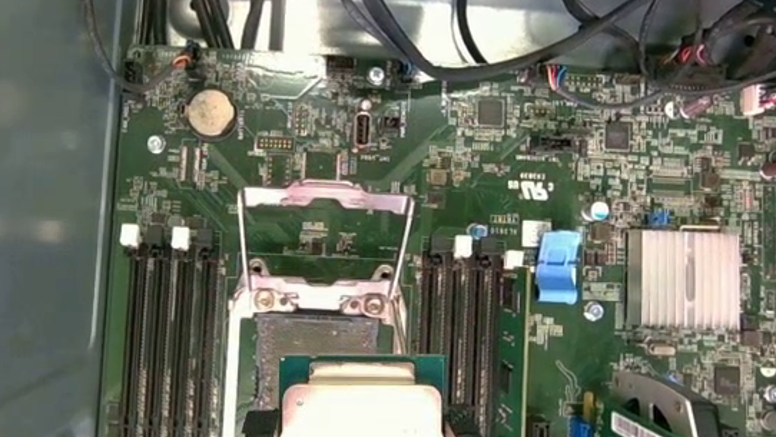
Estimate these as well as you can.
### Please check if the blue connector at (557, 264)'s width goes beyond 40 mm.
No

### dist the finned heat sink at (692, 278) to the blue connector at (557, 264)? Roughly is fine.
Approximately 56 mm

